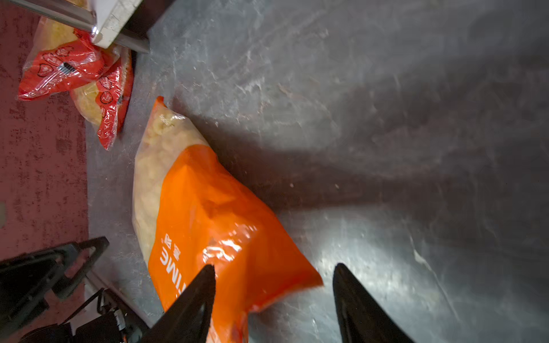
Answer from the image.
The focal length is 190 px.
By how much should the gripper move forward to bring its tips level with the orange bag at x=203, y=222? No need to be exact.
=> 4 centimeters
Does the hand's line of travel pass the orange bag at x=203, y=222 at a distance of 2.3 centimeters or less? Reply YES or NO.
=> NO
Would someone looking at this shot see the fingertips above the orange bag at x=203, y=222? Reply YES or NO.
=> NO
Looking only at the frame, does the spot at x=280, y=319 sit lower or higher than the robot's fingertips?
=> lower
